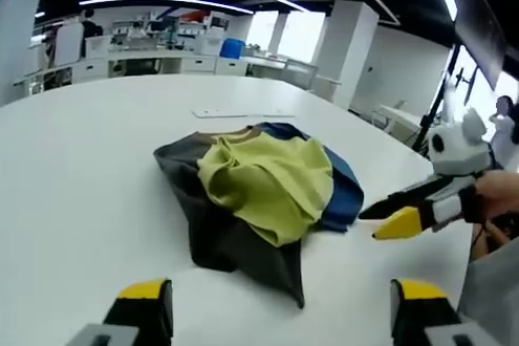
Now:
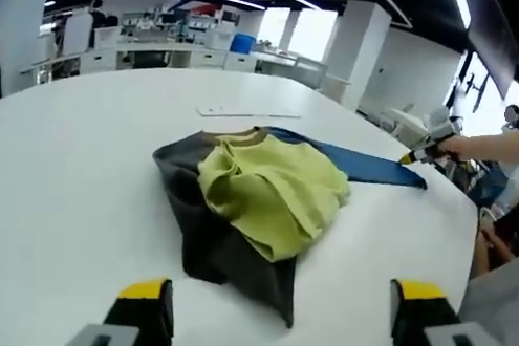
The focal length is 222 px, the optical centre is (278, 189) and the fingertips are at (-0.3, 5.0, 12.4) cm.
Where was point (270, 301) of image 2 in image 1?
[280, 284]
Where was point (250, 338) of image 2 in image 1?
[260, 323]
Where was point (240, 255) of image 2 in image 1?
[246, 242]
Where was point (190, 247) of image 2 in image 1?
[197, 238]
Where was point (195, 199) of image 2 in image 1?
[198, 192]
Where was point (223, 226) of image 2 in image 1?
[227, 217]
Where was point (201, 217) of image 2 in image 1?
[206, 208]
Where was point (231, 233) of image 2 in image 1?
[235, 222]
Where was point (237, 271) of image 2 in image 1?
[245, 257]
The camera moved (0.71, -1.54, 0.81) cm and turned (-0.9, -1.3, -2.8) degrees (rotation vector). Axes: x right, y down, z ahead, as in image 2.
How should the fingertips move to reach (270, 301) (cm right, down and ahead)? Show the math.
Same point in image 1: (280, 284)
Lens distortion: too large to triangulate
Depth ≈ 17.7 cm
Right of the camera ≈ -0.7 cm
Down from the camera ≈ 9.9 cm
Offset = (right, down, depth) − fingertips = (-0.7, 9.9, 17.7) − (-0.3, 5.0, 12.4) = (-0.4, 4.9, 5.3) cm
Between the fingers? no
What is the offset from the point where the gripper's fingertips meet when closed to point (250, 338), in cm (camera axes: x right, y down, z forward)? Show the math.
Same point in image 1: (260, 323)
Lens distortion: too large to triangulate
Depth ≈ 14.6 cm
Right of the camera ≈ -2.3 cm
Down from the camera ≈ 11.8 cm
Offset = (right, down, depth) − fingertips = (-2.3, 11.8, 14.6) − (-0.3, 5.0, 12.4) = (-2.0, 6.8, 2.2) cm
Between the fingers? no
